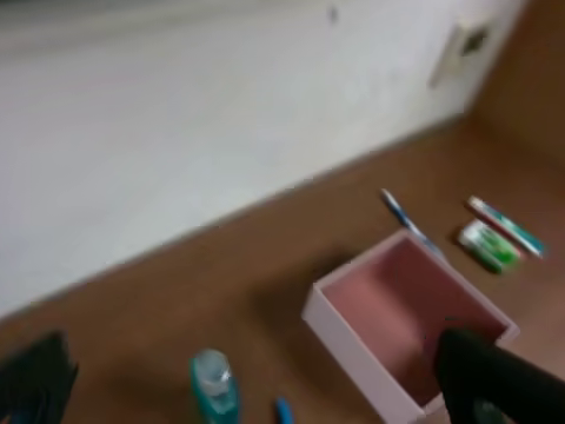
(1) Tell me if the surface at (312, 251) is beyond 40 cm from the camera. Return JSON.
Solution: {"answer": true}
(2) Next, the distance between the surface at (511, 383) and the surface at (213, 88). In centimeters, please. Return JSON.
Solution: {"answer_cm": 48}
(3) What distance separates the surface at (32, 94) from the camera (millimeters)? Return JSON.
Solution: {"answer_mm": 358}
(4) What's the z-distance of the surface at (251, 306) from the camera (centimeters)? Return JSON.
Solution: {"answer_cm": 59}
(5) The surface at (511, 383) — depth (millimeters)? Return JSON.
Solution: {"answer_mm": 71}
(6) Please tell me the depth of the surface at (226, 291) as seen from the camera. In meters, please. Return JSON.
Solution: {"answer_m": 0.60}
